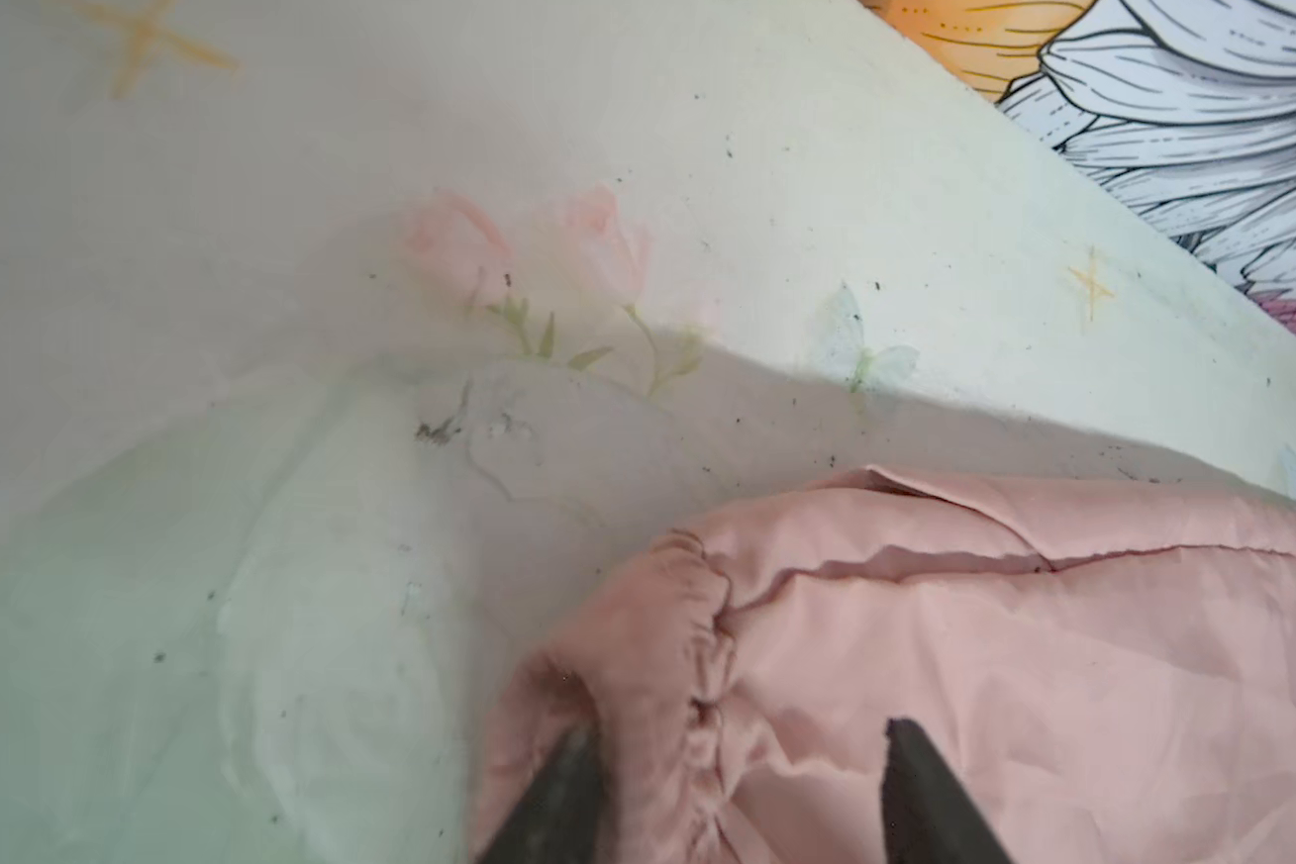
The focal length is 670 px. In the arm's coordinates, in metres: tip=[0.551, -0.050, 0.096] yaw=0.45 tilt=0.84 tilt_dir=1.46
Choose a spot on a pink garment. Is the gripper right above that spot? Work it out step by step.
Pink garment: pixel (1129, 645)
Spot straight below the gripper: (567, 679)
Gap right in the image ~ 0.216 m
Gap up in the image ~ -0.006 m (measured parallel to the ground, though from here the point appears above the landing spot)
Image right, in the arm's axes = (cos(yaw), sin(yaw)) = (cos(0.45), sin(0.45)) = (0.900, 0.435)
Image up, in the arm's axes = (-sin(yaw), cos(yaw)) = (-0.435, 0.900)
Move = gap right * image right + gap up * image up = 0.216 * (0.900, 0.435) + (-0.006) * (-0.435, 0.900) = (0.197, 0.089) m
New position = tip + move = (0.551, -0.050) + (0.197, 0.089) = (0.748, 0.039) m
Length of the move = sqrt(0.197**2 + 0.089**2) = 0.216 m
Lined up (within 0.02 m)? 0.216 >= 0.02, so no
